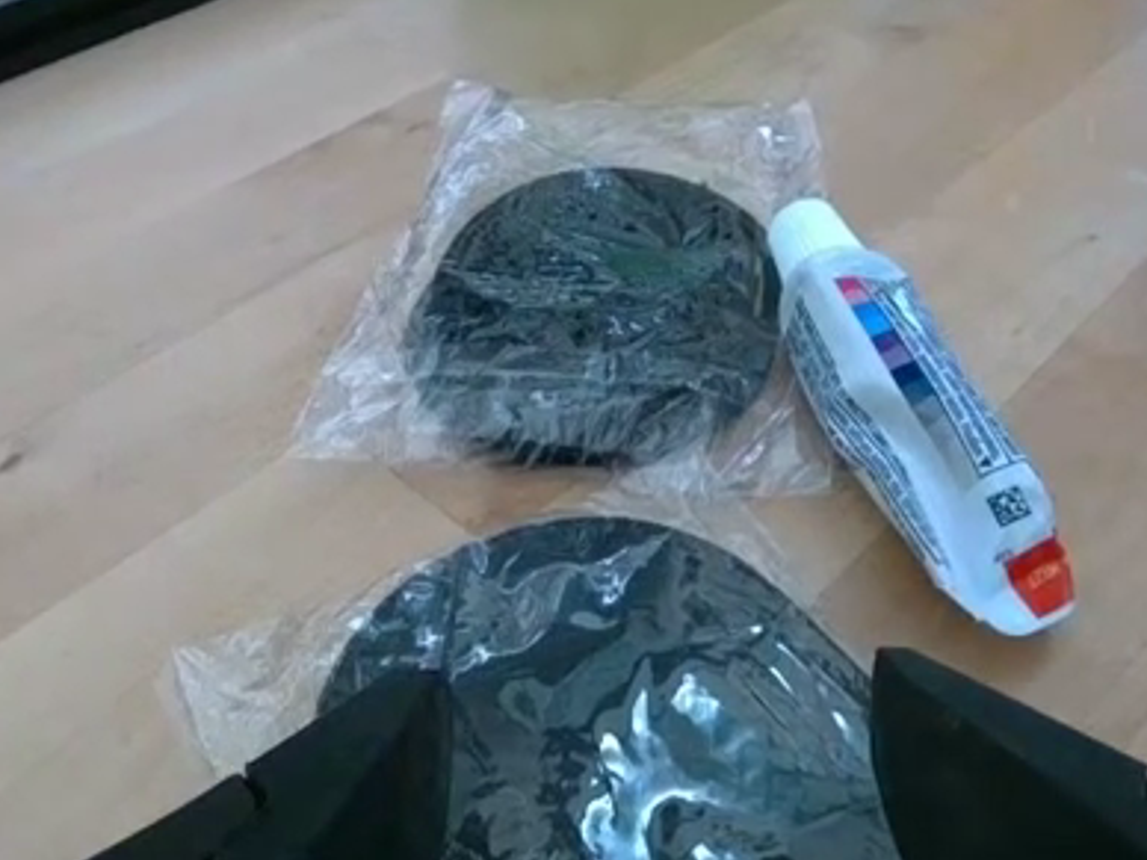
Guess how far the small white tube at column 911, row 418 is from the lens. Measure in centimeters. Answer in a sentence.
The small white tube at column 911, row 418 appears at a camera distance of 14.6 centimeters.
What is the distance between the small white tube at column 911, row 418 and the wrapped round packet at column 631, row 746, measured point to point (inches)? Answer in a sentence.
The small white tube at column 911, row 418 and the wrapped round packet at column 631, row 746 are 2.6 inches apart.
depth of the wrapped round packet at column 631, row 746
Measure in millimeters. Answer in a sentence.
Along the camera's viewing axis, the wrapped round packet at column 631, row 746 is 126 millimeters out.
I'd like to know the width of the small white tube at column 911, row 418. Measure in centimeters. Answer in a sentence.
To grasp the small white tube at column 911, row 418, the gripper must open about 2.3 centimeters.
